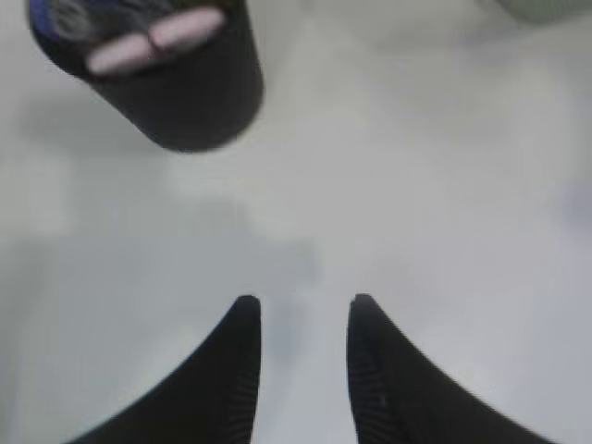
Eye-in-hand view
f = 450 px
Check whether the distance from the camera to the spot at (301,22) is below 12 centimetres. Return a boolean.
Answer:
false
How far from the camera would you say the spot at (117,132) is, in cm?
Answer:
About 26.9 centimetres from the camera.
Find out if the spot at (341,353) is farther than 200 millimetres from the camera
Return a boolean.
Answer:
true
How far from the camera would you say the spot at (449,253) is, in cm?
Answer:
Roughly 24.8 centimetres from the viewpoint.
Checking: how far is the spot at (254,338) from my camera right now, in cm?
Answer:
It's roughly 10.2 centimetres from the lens.
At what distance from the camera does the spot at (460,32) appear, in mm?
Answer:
Maybe 273 millimetres.
